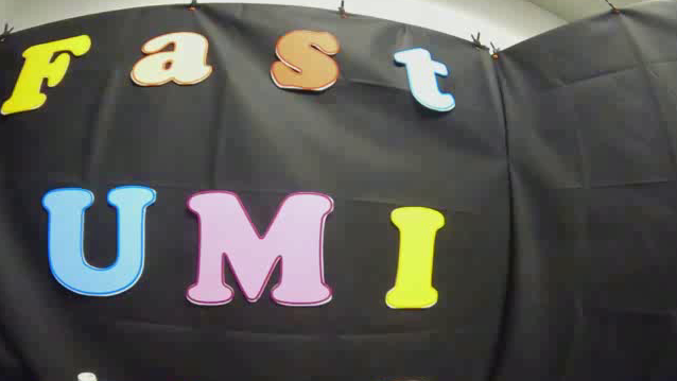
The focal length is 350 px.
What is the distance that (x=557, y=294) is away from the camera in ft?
2.70

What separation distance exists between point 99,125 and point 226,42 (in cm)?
47.2

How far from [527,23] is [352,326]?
1815 mm

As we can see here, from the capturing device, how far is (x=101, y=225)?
720 millimetres

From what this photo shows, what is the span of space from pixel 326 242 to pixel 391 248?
180 mm

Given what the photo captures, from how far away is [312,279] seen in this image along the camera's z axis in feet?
2.73

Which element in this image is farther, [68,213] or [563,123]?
[563,123]

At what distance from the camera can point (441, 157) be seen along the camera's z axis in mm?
1038

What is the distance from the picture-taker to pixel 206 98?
88.4 cm

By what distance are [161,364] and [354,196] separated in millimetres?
709

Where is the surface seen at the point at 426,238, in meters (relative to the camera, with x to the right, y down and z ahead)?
(0.248, 0.146, 0.950)

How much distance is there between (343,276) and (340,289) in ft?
0.12

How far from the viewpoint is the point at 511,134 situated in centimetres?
110.9

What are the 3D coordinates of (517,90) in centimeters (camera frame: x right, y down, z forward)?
(65.7, -44.1, 111.1)

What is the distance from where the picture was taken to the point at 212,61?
0.92 meters

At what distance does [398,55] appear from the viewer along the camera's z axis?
1111 mm

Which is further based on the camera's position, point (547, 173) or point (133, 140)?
point (547, 173)

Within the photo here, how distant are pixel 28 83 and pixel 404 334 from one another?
147.1cm

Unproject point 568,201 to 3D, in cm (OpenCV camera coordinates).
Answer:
(68.3, 0.2, 87.0)

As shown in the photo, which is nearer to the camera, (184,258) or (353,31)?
(184,258)

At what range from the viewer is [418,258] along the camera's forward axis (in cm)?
92.8
